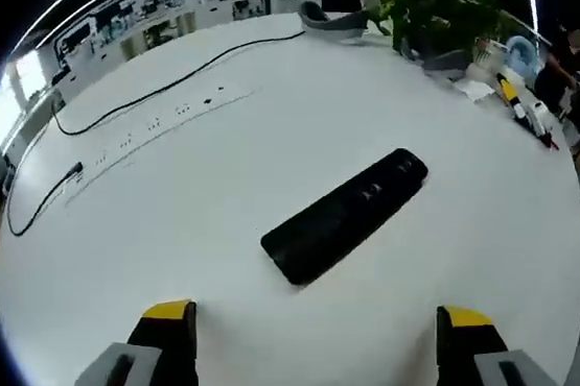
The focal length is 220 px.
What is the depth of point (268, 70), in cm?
29.3
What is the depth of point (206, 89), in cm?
25.3
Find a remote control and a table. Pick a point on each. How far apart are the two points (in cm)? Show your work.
Remote control: at (344, 215), depth ≈ 14.8 cm
Table: at (182, 190), depth ≈ 16.1 cm
Offset in the image plane ≈ 13.3 cm
Depth offset = 16.1 - 14.8 = 1.3 cm
Total distance = √(offset in the image plane² + depth offset²) = √(13.3² + 1.3²) = 13.4 cm
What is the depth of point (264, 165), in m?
0.184
